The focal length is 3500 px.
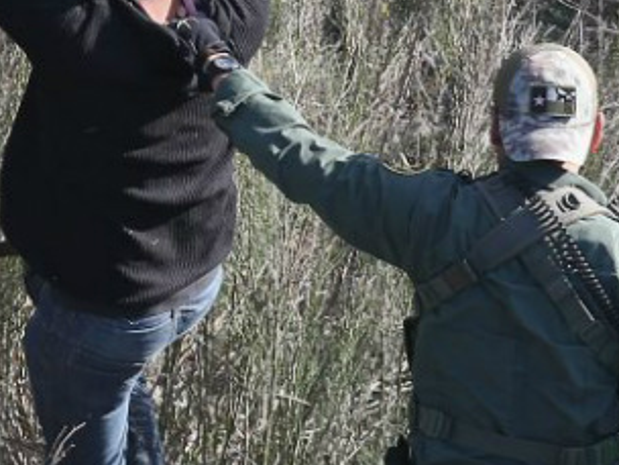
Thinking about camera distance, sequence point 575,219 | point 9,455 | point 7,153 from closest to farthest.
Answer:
point 575,219
point 7,153
point 9,455

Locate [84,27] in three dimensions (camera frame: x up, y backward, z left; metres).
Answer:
(0.36, -6.11, 0.39)

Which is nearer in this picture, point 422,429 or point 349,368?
point 422,429

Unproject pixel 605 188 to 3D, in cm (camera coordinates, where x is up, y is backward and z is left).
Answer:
(12, -968, -82)

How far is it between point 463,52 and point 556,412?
17.0 ft

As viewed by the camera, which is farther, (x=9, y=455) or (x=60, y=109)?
(x=9, y=455)

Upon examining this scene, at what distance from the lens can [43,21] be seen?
611 centimetres

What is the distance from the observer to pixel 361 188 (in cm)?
571

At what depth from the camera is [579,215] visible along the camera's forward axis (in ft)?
18.1

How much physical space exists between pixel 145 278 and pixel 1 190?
392 mm

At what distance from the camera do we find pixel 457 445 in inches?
230

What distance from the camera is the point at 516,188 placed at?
18.5ft

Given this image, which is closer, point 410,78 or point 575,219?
point 575,219

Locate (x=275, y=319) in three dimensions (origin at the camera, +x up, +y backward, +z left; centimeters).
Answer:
(-18, -719, 7)

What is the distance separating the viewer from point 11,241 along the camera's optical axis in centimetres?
672

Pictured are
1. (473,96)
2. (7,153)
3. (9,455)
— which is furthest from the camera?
(473,96)

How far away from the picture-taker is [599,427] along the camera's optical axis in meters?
5.77

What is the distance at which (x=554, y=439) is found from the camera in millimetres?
5729

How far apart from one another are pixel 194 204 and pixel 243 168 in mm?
1799

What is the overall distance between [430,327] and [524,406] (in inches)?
9.0

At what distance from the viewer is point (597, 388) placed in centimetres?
568

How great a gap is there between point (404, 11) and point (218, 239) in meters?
5.21

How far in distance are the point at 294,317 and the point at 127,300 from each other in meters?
0.90
